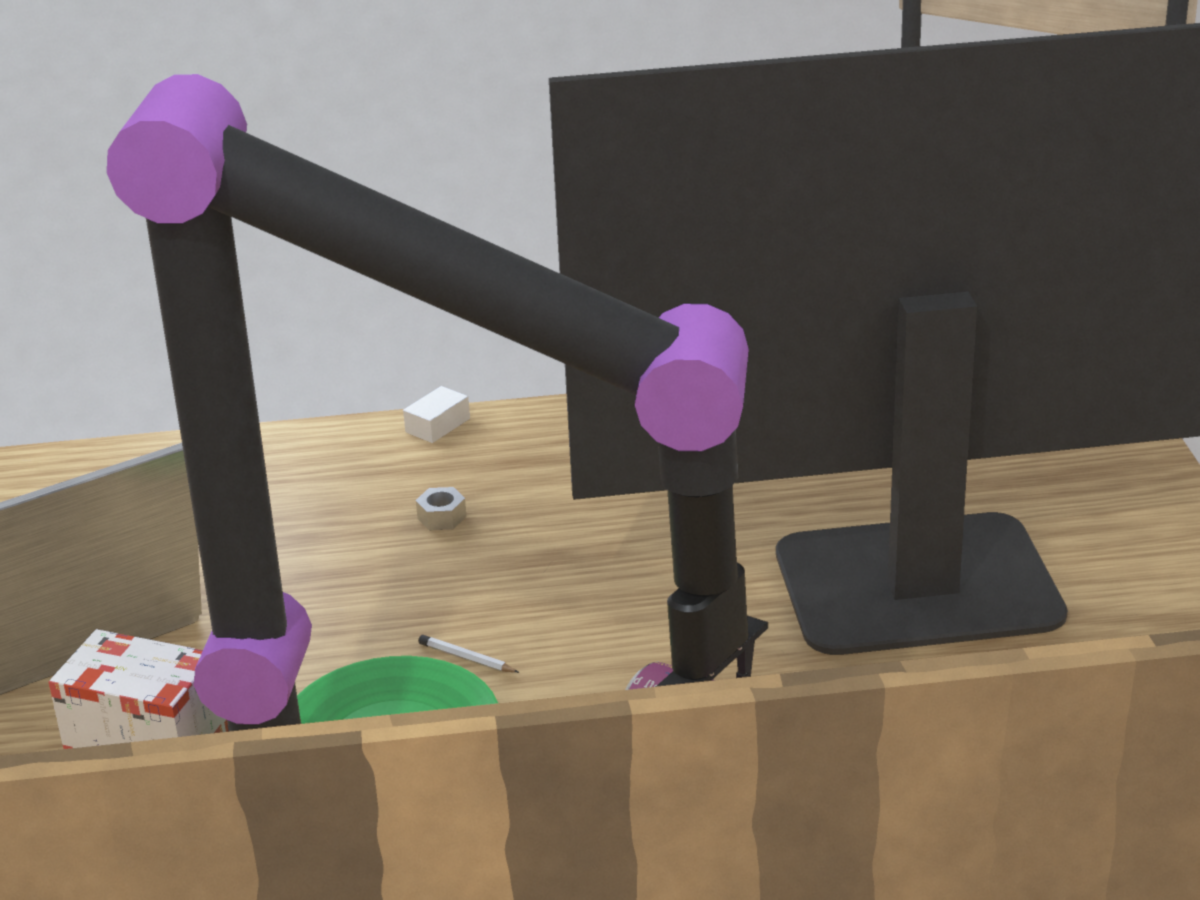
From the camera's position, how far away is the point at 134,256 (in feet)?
12.321

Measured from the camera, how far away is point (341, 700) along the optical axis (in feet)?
5.409

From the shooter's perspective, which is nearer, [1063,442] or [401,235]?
[401,235]

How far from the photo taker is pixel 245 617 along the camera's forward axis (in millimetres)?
1359

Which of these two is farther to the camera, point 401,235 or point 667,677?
point 667,677

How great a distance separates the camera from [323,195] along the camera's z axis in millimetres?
1203

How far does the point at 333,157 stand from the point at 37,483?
221.9cm

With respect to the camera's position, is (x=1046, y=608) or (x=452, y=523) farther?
(x=452, y=523)

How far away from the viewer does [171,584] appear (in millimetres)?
1712

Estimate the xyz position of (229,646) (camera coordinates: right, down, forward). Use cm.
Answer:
(-24.2, 12.8, 136.2)

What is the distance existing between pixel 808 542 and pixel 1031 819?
0.714 metres

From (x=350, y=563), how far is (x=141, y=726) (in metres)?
0.426

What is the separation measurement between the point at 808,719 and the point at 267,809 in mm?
275

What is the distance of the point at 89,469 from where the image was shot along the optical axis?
1978 millimetres

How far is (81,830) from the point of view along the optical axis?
103.4 centimetres

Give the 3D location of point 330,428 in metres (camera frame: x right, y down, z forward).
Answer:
(-0.262, -0.021, 2.024)

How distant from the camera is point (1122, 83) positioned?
1.541 metres
